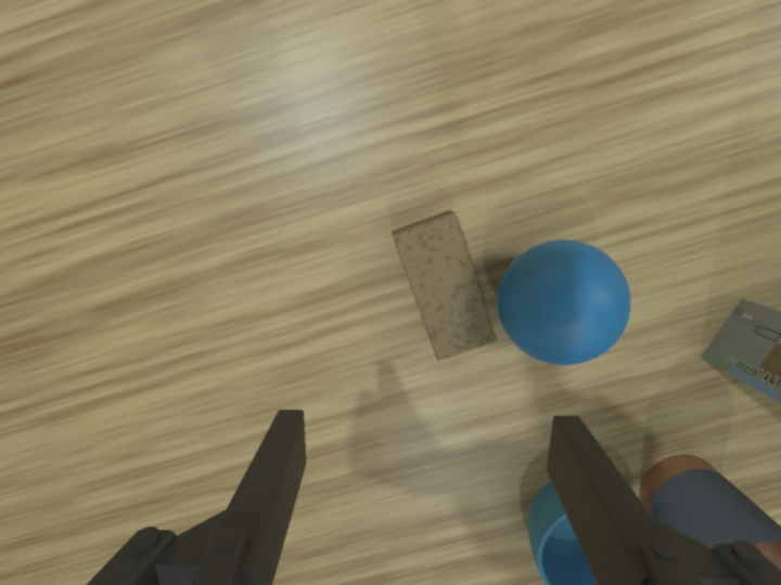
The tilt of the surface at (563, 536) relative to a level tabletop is 0 degrees.
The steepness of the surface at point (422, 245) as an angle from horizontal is 0 degrees.
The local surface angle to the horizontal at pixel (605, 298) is 24 degrees.
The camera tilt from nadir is 13 degrees.
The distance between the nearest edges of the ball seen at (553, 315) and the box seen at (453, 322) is 0.2 inches.
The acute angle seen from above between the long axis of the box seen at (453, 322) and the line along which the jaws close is 69 degrees.
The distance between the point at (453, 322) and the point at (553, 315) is 2.2 inches.
